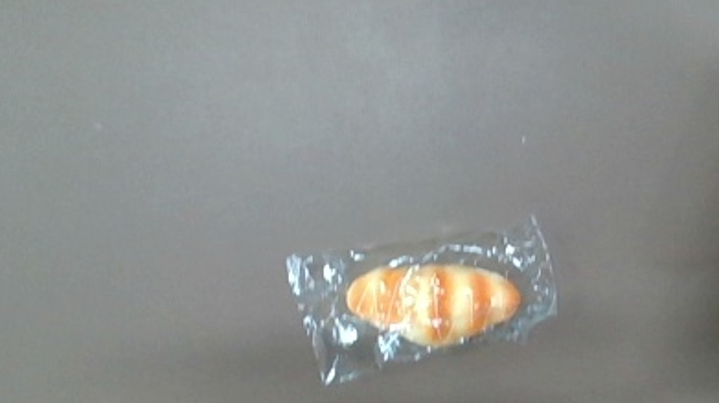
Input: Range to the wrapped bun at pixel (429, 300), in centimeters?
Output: The depth is 55.3 cm.
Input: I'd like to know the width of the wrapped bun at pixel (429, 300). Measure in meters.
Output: I'd estimate 0.065 m.
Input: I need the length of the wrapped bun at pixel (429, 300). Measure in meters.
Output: I'd put the wrapped bun at pixel (429, 300) at 0.134 m.
